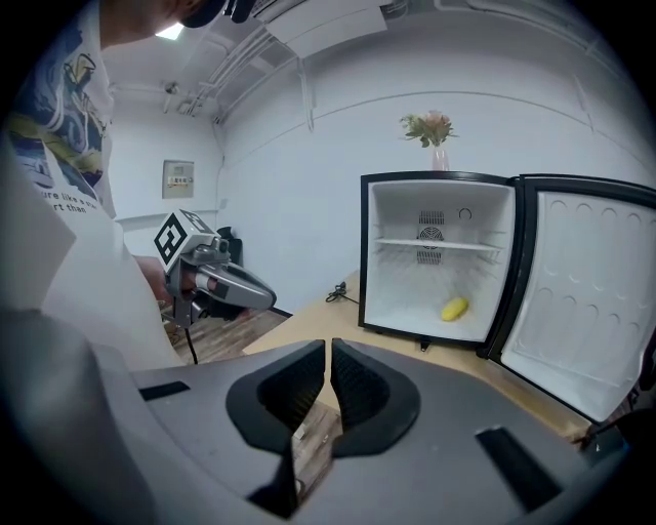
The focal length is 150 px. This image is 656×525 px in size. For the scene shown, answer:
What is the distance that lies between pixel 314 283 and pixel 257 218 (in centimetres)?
100.0

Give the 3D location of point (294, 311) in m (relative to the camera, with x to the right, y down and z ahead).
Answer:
(-0.389, 0.554, 1.721)

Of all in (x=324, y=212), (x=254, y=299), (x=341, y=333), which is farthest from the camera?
(x=324, y=212)

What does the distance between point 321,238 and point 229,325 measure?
1496mm

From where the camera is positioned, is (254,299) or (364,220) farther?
(364,220)

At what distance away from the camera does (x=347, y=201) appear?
3.782 ft

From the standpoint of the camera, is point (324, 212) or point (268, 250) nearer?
point (324, 212)

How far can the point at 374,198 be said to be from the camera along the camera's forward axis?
1.298 ft

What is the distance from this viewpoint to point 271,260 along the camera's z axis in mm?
1710

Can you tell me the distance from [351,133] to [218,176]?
204.3 centimetres

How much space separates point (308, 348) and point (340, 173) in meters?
1.284

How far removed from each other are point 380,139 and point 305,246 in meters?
1.074

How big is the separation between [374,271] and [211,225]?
245.5 centimetres

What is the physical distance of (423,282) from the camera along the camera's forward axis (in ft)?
1.787

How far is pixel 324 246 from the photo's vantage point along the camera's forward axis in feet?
4.401

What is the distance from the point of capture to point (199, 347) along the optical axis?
3.922 feet

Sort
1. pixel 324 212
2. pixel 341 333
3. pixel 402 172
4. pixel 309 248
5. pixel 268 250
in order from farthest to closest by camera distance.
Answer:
pixel 268 250 → pixel 309 248 → pixel 324 212 → pixel 341 333 → pixel 402 172

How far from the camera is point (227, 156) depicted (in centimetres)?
178.6

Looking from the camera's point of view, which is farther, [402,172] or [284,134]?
[284,134]

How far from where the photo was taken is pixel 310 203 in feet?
4.316

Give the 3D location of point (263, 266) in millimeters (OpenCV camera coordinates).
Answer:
(-781, 38, 1799)

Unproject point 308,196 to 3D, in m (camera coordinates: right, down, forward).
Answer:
(-0.183, -0.590, 1.308)

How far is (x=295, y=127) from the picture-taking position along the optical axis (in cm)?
120.6
